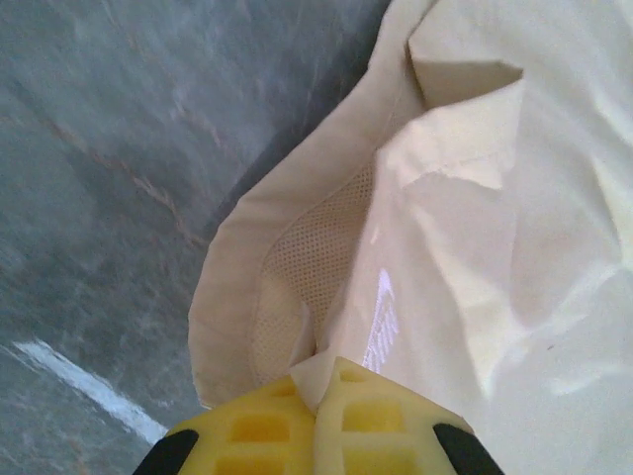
From where the picture was taken, the point at column 134, row 312 is about 13 centimeters away.
Taking depth into account, the point at column 555, row 363 and the point at column 316, row 159 are 18 centimeters apart.
The straight-line distance between the point at column 72, row 283 and the point at column 225, row 284 is 5 centimeters.
Looking through the camera, the point at column 316, row 159 is about 14 centimeters away.
Of the point at column 428, row 218 and the point at column 72, row 283, the one with the larger depth is the point at column 428, row 218.
The range from the camera to the point at column 225, row 284 is 13 centimeters.
The point at column 549, row 242 is at a depth of 20 centimeters.
The scene depth at the point at column 555, row 363 is 21 centimeters.
